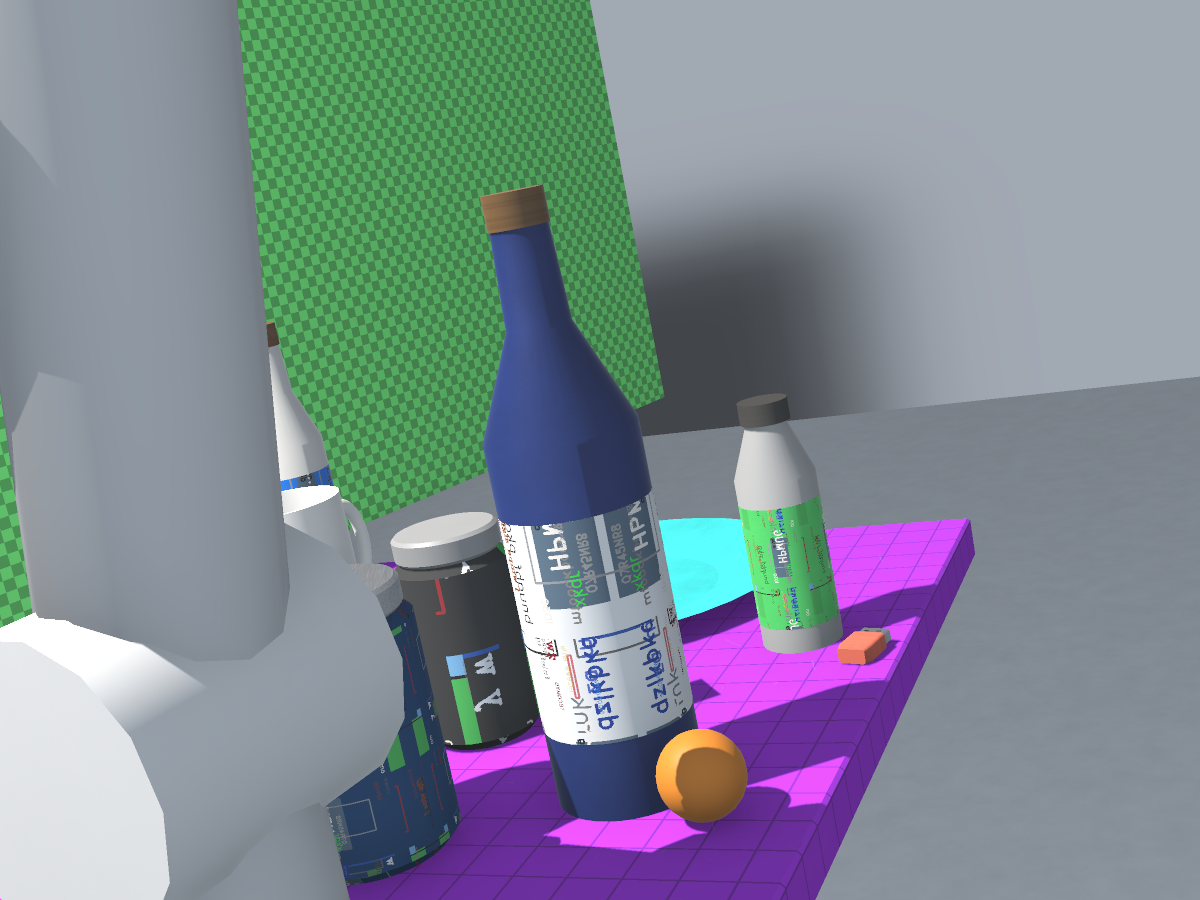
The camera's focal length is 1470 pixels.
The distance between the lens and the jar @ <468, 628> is 80.8cm.
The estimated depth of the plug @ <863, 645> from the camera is 84.0cm.
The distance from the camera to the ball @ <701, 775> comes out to 66.8cm.
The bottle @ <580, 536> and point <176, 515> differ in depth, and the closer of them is point <176, 515>.
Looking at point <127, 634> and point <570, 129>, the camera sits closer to point <127, 634>.
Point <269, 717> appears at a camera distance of 48.2cm.
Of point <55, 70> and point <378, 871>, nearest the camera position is point <55, 70>.
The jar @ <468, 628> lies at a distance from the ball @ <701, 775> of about 19.0cm.
